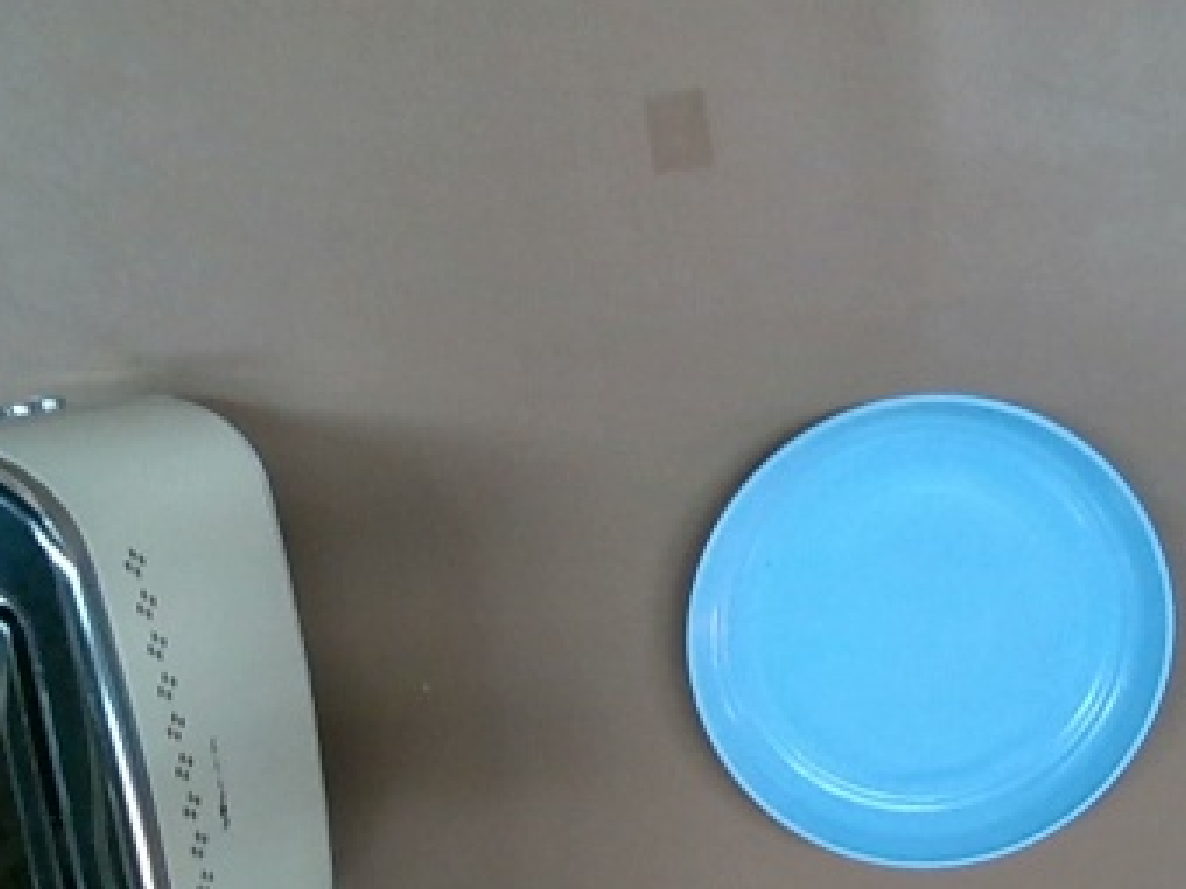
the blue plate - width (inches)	7.8
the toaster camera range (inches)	14.9
